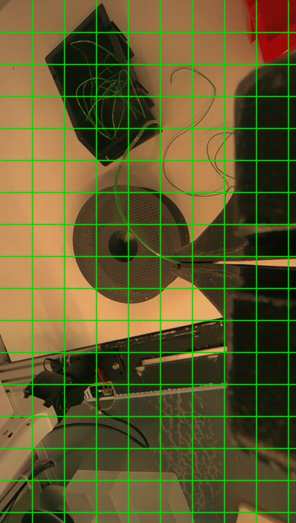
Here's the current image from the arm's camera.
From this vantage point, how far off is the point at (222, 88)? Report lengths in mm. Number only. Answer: 402
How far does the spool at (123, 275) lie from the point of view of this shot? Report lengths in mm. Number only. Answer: 452
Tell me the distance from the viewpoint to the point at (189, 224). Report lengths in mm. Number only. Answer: 460
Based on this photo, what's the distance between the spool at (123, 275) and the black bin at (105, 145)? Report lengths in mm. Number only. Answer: 225
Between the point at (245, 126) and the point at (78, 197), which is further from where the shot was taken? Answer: point at (78, 197)
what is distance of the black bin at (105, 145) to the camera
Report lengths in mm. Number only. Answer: 454
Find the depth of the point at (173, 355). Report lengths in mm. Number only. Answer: 518
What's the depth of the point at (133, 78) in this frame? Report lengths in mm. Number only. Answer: 374
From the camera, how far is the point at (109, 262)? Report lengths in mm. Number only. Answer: 458
